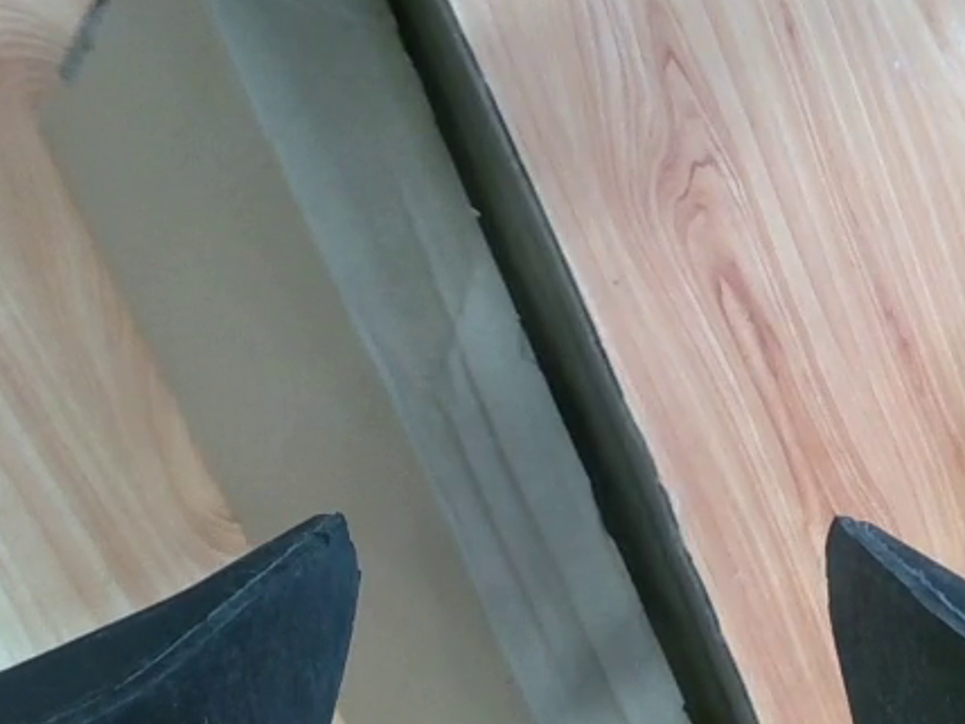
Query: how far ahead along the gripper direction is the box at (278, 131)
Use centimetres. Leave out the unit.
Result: 5.3
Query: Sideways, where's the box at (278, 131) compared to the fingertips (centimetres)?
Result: left by 4.5
